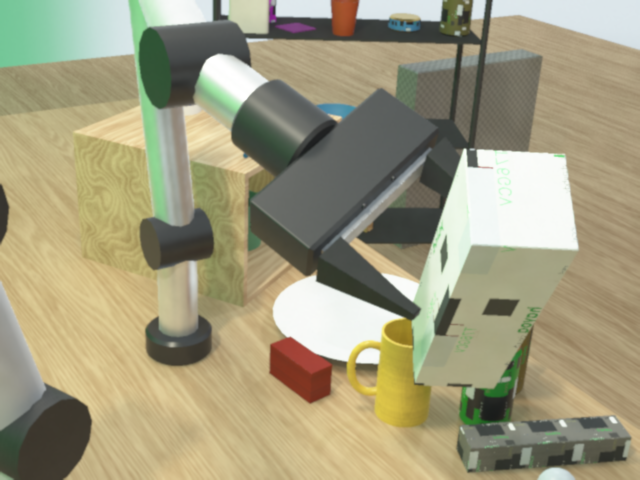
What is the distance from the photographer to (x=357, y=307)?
4.321ft

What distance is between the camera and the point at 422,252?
322.3 centimetres

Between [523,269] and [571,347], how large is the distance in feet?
7.318

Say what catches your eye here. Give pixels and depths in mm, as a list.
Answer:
- box (542,443): 1006 mm

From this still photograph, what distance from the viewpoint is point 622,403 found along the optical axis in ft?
8.048

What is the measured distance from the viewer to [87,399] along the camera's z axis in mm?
1096

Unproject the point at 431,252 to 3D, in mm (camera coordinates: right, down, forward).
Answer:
(84, 9, 691)

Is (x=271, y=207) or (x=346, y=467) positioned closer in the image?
(x=271, y=207)

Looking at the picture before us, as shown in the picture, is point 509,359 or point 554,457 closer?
point 509,359

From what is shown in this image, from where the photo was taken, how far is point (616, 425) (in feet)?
3.415

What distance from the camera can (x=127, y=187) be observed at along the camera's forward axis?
1328 millimetres

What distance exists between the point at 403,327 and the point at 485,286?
1.638ft

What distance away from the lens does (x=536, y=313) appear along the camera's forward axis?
2.056 feet

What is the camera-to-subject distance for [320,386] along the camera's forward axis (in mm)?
1109

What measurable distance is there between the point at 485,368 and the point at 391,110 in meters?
0.213

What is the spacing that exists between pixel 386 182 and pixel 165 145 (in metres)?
0.462

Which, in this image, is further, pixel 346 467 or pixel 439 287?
pixel 346 467

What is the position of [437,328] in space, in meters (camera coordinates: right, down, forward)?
(0.083, 0.063, 0.650)
